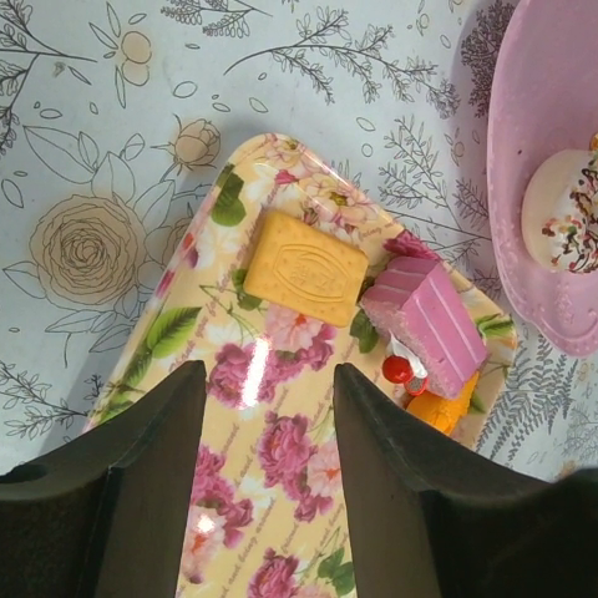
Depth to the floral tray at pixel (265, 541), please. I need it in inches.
9.9 inches

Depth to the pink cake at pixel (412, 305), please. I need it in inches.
9.2 inches

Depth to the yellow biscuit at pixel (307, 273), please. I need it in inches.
8.8 inches

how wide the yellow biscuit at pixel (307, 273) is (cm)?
3.4 centimeters

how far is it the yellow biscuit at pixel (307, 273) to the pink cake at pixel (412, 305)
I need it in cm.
5.0 centimeters

